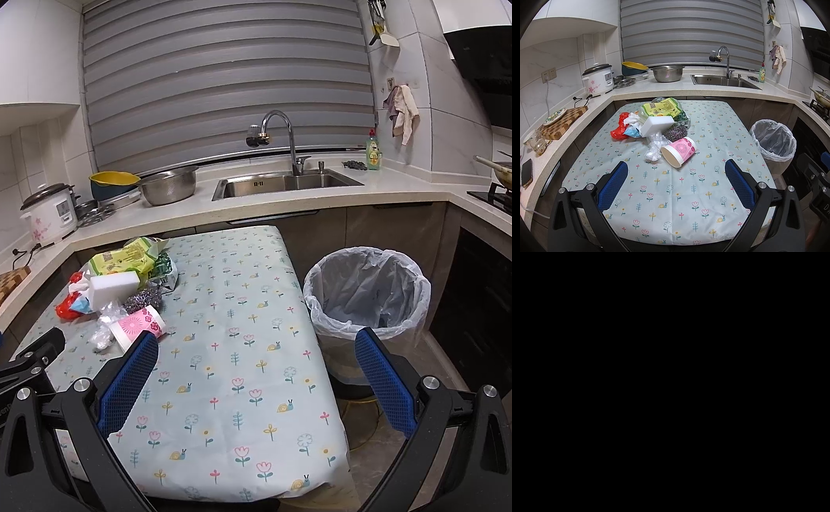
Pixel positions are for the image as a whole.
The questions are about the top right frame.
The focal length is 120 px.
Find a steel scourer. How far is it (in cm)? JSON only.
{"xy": [675, 133], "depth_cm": 38.9}
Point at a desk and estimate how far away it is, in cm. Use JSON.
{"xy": [675, 194], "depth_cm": 25.1}
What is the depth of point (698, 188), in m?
0.258
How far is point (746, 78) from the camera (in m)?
1.103
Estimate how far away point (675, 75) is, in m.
0.849
